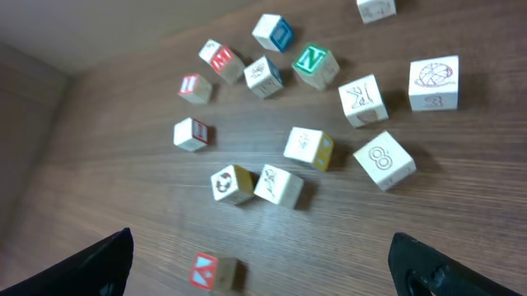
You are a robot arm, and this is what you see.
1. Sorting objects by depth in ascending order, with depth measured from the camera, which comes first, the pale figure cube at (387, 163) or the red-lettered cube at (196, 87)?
the pale figure cube
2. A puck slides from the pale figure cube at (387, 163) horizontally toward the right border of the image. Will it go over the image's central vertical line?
no
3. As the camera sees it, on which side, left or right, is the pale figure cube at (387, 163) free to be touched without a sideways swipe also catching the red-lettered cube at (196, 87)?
right
